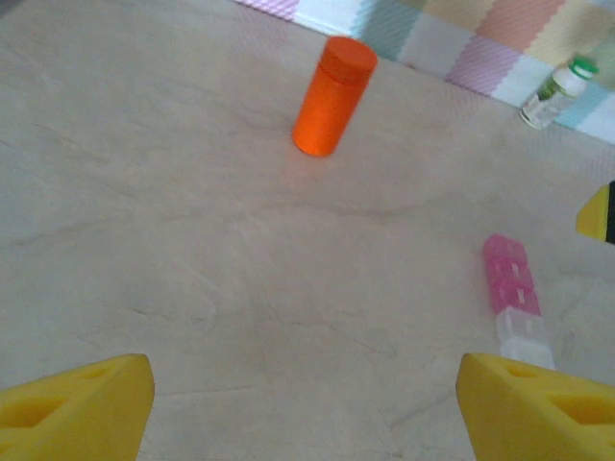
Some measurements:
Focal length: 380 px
closer to camera: the white bottle seen at (555,90) or the strip seen at (506,275)? Tell me briefly. Answer: The strip is nearer the lens.
Along the viewing direction, how far away is the spot at pixel (218,157)? A rough figure will do. Tell me briefly. Answer: It's about 364mm away.
Next, the distance between the spot at pixel (135,220) and the white bottle seen at (555,90). A rough figure will do. Tell me briefly. Answer: It comes to 622mm.
Depth of the spot at pixel (187,212) from the viewer? A rough figure will do. Tell me briefly. Answer: I'd estimate 315mm.
How much distance separates the camera from the spot at pixel (135,220)? A rough figure will do. Tell me briefly. Answer: The camera is 297mm from the spot at pixel (135,220).
Estimate the distance between the camera and the spot at pixel (534,348). A rough figure will do. Tell me briefly. Answer: Roughly 315mm.
